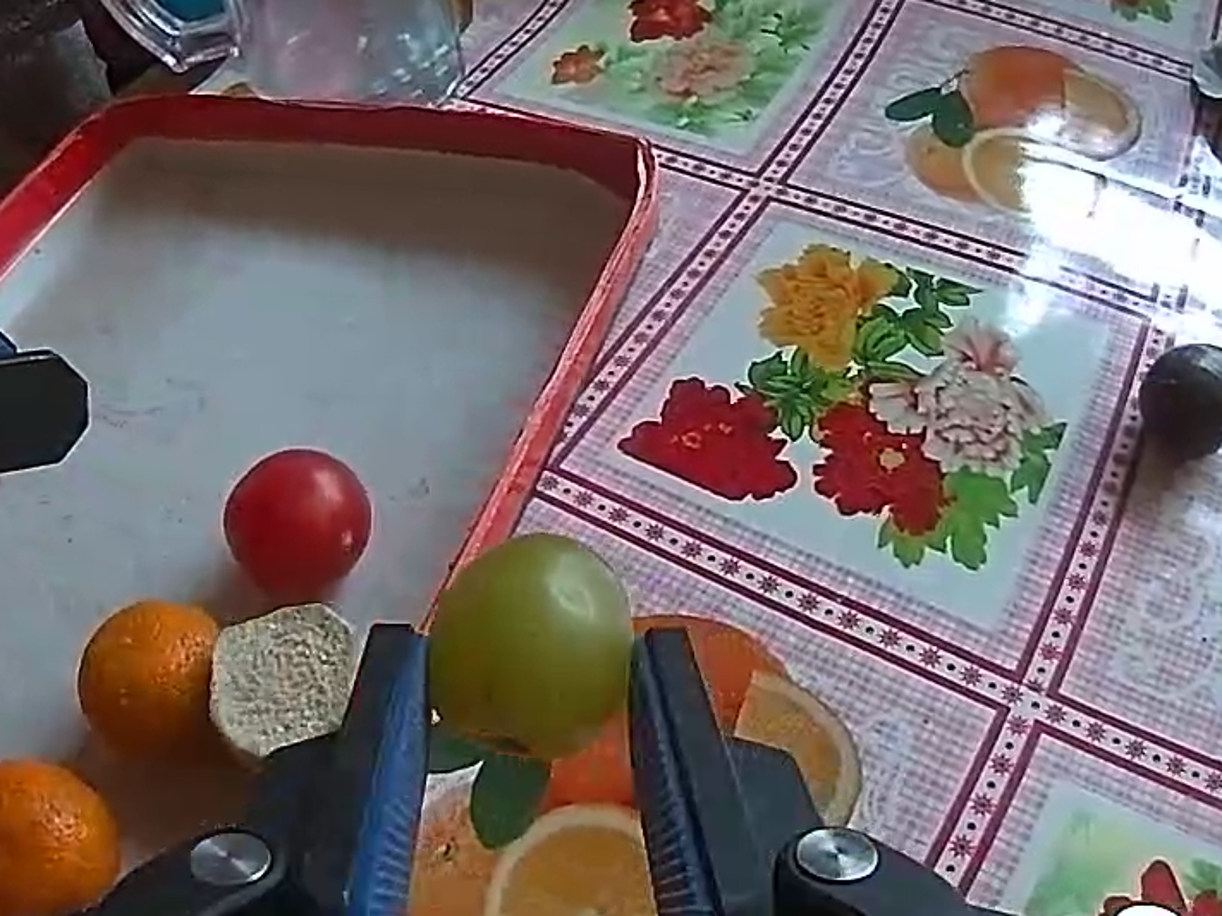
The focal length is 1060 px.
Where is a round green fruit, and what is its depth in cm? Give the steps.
Pixel: (533, 647)
Opposite edges: (516, 752), (543, 534)
Apparent span = √((543 - 516)² + (752 - 534)²) = 220 px
True span ≈ 2.7 cm
Depth = focal length · true span / apparent span = 1060 · 2.7 / 220 = 13.0 cm
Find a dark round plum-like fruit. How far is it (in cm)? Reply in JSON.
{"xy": [1195, 397], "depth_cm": 20.6}
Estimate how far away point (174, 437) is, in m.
0.272
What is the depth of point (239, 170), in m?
0.343
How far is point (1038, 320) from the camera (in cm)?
25.4
